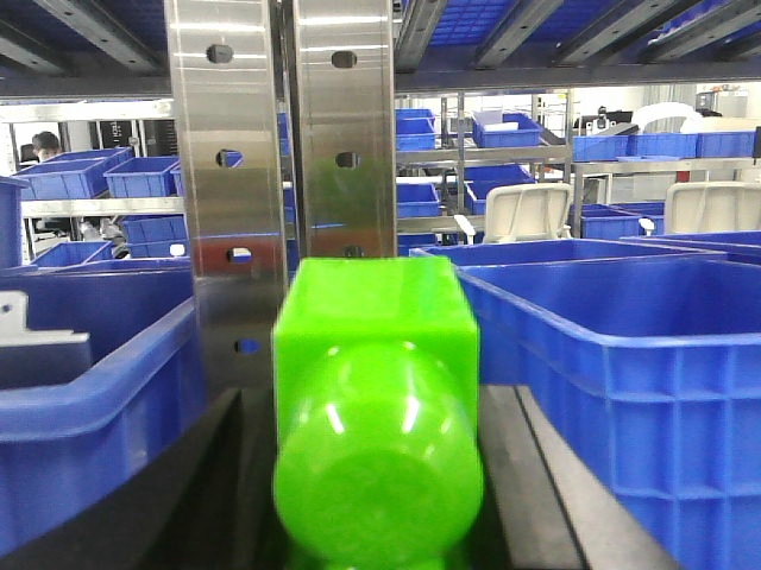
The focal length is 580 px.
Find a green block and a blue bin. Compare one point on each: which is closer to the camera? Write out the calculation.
Green block: at (377, 358), depth ≈ 8.9 cm
Blue bin: at (618, 358), depth ≈ 26.9 cm
Depths: 8.9 < 26.9
Closer: green block
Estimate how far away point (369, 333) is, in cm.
9.2
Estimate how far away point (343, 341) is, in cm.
9.1
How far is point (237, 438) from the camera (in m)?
0.10
